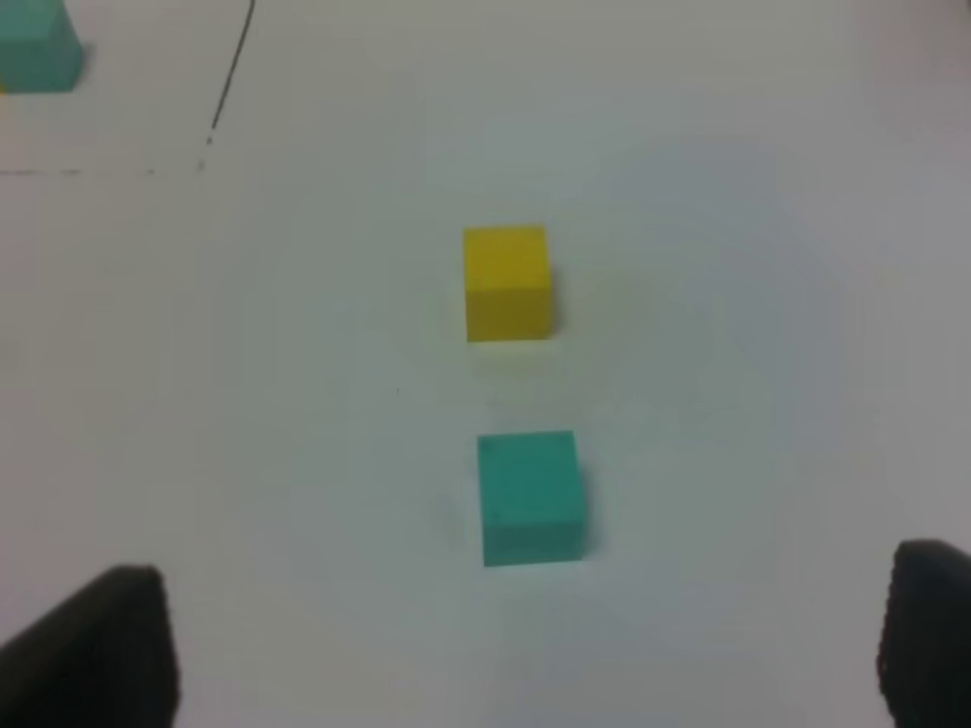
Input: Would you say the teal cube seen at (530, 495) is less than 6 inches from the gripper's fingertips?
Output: No.
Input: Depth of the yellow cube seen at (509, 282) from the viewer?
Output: 16.3 inches.
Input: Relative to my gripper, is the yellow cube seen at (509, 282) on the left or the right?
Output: Right.
